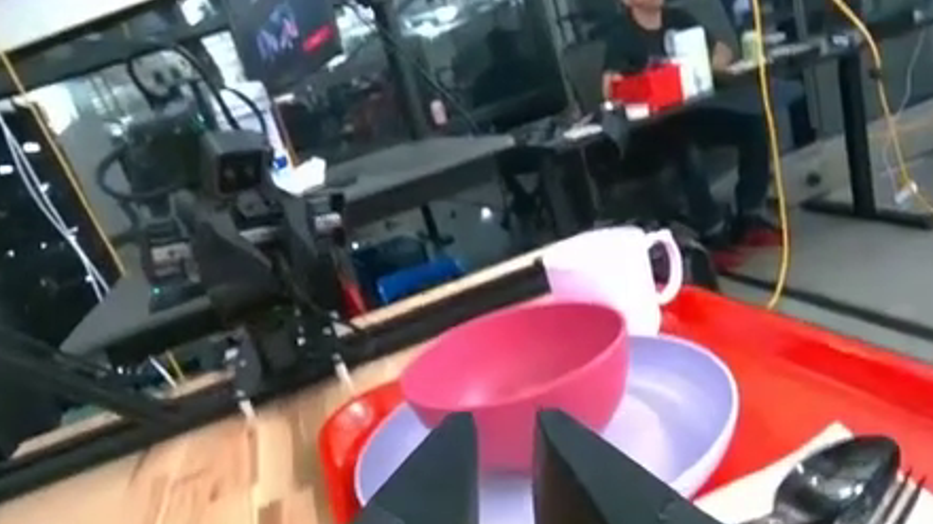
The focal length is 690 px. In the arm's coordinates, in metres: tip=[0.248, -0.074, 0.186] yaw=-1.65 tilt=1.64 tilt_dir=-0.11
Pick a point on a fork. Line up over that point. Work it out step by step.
Fork: at (864, 514)
Where the gripper would land: below the image
Gap right in the image ≈ 0.143 m
Gap up in the image ≈ 0.180 m
Image right, in the arm's axes = (cos(yaw), sin(yaw)) = (cos(-1.65), sin(-1.65)) = (-0.079, -0.997)
Image up, in the arm's axes = (-sin(yaw), cos(yaw)) = (0.997, -0.079)
Move = gap right × image right + gap up × image up = 0.143 × (-0.079, -0.997) + 0.180 × (0.997, -0.079) = (0.168, -0.157) m
Target = tip + move = (0.248, -0.074) + (0.168, -0.157) = (0.416, -0.231) m
Length of the move = √(0.168² + (-0.157)²) = 0.230 m
Lined up already (within 0.02 m)? 0.230 ≥ 0.02, so no
